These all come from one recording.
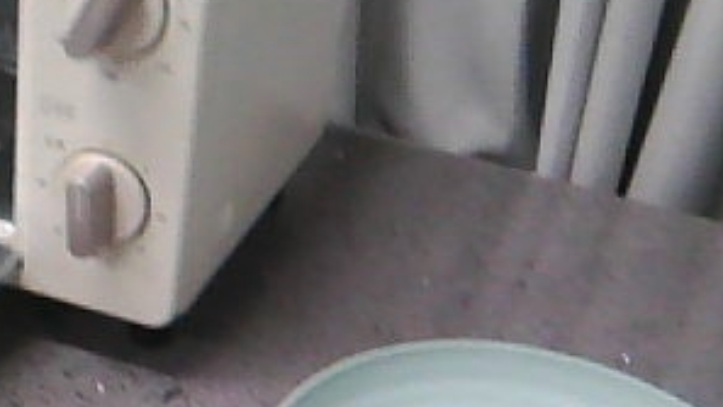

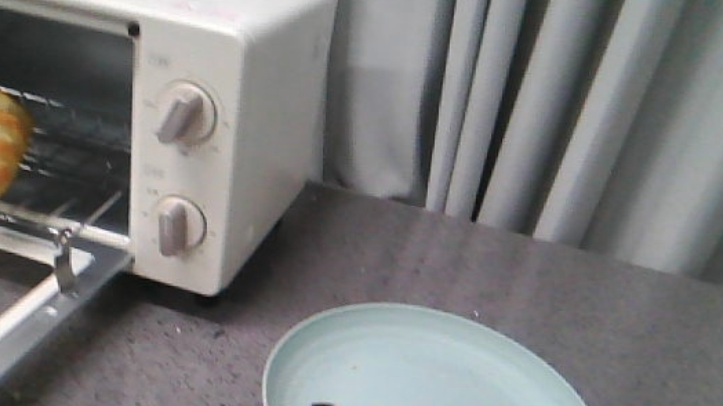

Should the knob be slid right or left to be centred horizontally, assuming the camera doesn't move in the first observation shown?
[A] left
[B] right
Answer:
[B]
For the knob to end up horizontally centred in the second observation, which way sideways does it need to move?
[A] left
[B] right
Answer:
[B]
